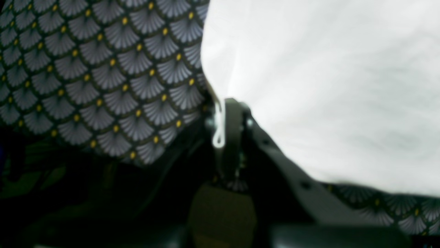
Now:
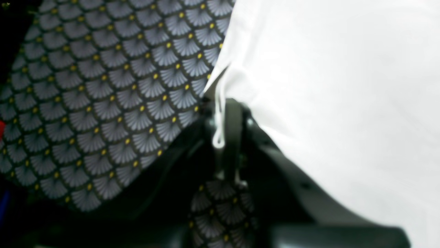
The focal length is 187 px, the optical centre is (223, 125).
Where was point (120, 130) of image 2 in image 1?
[102, 49]
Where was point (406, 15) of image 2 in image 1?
out of view
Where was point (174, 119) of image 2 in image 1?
[165, 29]
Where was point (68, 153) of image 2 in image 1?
[48, 82]
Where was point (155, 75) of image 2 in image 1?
out of view
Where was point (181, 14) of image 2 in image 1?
out of view
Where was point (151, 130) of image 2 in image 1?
[139, 45]
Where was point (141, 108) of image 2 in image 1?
[125, 20]
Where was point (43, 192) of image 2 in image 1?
[26, 128]
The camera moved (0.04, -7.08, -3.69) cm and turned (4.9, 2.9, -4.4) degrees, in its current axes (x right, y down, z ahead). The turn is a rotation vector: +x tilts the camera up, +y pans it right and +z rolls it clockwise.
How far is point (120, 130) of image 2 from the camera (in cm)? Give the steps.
Match in image 1: (102, 49)
Lens distortion: small
Corrected for the turn = (102, 49) rotated by (-4.9, -2.9, 4.4) degrees = (98, 56)
Disparity in y = 56 - 130 = -74 px
Pixels from centre = 56 - 125 = -69 px
Depth = (focal length * move down - pixels from centre * move ahead) / disparity = (187 * (-7.08) - (-69) * (-3.69)) / (-74) = (-1323.96 - 254.61) / (-74) = -1578.57 / (-74) = 21.3 cm
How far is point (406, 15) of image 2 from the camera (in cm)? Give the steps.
Match in image 1: out of view, so can't triangulate
Depth ~ 21.6 cm
